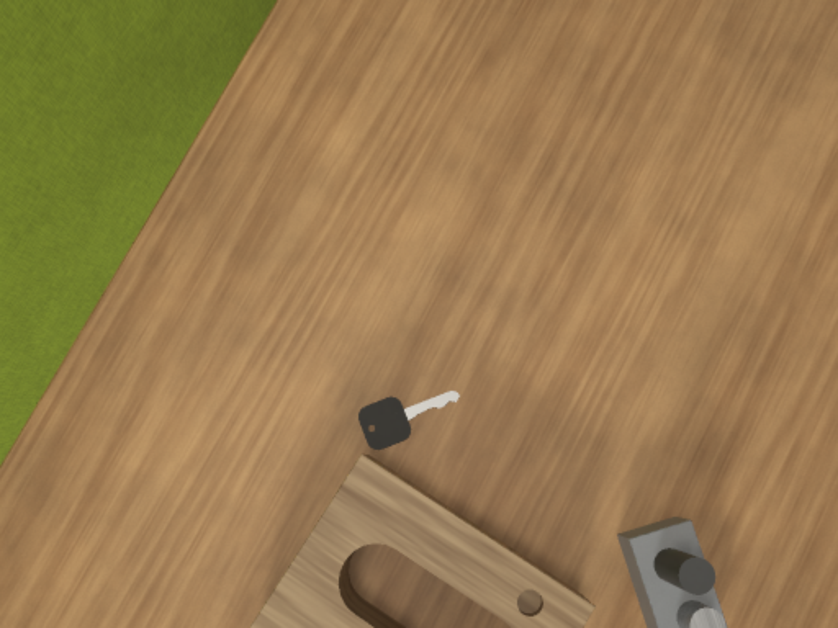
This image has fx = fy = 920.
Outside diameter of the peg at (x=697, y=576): 1.7 cm
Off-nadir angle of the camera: 10°
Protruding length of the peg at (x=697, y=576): 4.9 cm
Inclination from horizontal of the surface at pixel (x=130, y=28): 90°
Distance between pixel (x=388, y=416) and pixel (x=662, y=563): 16.6 cm
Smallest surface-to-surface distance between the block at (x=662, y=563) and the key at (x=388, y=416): 11.5 cm
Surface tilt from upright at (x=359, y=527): 90°
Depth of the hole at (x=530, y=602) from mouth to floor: 0.9 cm
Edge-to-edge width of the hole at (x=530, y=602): 1.3 cm
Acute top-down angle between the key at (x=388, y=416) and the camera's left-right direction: 21°
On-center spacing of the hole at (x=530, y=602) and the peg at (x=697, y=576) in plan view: 7.7 cm
